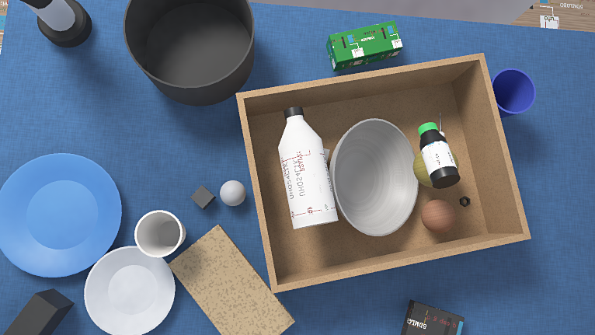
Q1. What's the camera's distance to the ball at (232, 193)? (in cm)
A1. 77.0

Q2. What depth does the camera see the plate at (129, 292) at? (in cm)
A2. 77.6

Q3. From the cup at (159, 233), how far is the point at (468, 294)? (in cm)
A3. 53.8

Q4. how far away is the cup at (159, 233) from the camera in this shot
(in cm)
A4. 79.1

